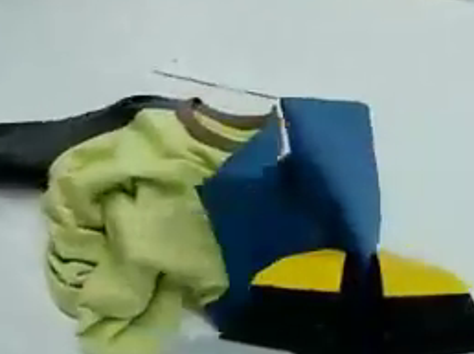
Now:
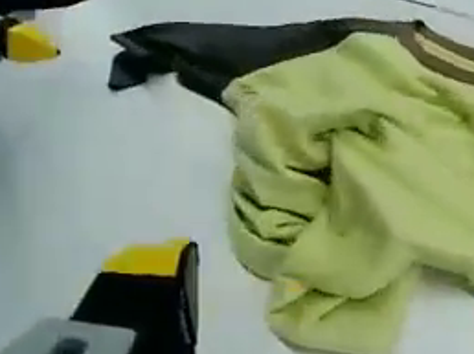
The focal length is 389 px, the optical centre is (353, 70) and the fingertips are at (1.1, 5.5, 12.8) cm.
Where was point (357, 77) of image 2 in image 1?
[136, 149]
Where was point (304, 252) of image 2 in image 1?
[91, 288]
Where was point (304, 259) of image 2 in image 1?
[91, 294]
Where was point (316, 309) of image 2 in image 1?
[109, 331]
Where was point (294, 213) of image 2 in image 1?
[85, 262]
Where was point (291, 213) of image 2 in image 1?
[84, 262]
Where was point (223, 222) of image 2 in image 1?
[44, 279]
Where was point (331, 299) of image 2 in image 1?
[118, 323]
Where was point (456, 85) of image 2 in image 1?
[213, 151]
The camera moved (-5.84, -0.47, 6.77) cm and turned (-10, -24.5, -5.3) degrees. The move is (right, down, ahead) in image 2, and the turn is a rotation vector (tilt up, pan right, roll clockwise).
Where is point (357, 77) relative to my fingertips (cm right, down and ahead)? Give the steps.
Same point in image 1: (136, 149)
Lens distortion: too large to triangulate
Depth by eye ~ 34.2 cm
Right of the camera = (x - centre x) * depth / focal length = (357 - 353) * 34.2 / 389 = 0.4 cm
Down from the camera = (y - centre y) * depth / focal length = (77 - 70) * 34.2 / 389 = 0.6 cm
From the fingertips = (right, down, depth) - fingertips = (0.4, 0.6, 34.2) - (1.1, 5.5, 12.8) = (-0.7, -4.9, 21.4) cm
If I closed now, would that point be between the fingertips? no
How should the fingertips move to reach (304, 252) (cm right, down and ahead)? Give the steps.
Same point in image 1: (91, 288)
Lens distortion: too large to triangulate
Depth by eye ~ 18.6 cm
Right of the camera ~ -2.6 cm
Down from the camera ~ 9.5 cm
From the fingertips = (right, down, depth) - fingertips = (-2.6, 9.5, 18.6) - (1.1, 5.5, 12.8) = (-3.7, 4.0, 5.8) cm
If I closed now, would that point be between the fingertips? no
